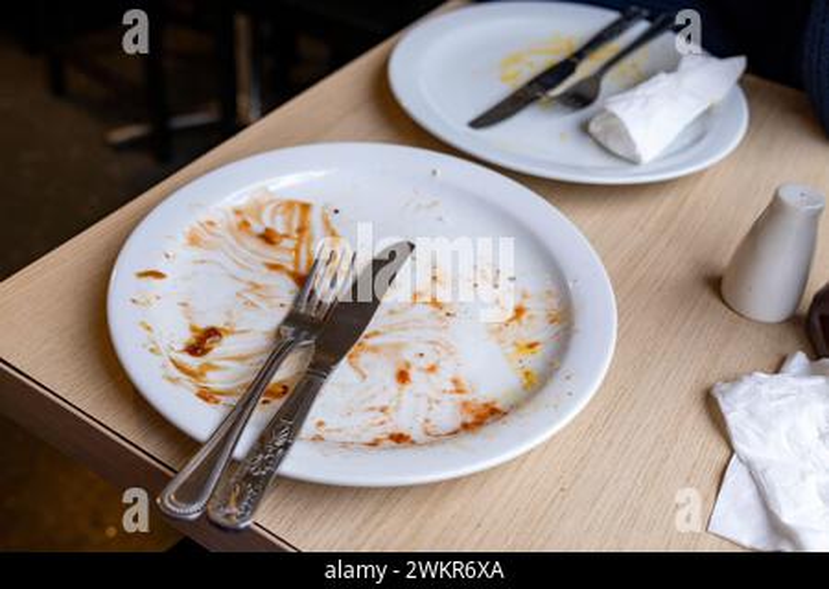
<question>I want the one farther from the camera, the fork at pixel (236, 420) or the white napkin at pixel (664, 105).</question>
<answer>Looks like the white napkin.</answer>
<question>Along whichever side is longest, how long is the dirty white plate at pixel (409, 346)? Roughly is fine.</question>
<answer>Approximately 11 inches.</answer>
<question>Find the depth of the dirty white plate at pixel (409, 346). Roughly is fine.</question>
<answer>Around 32 inches.</answer>
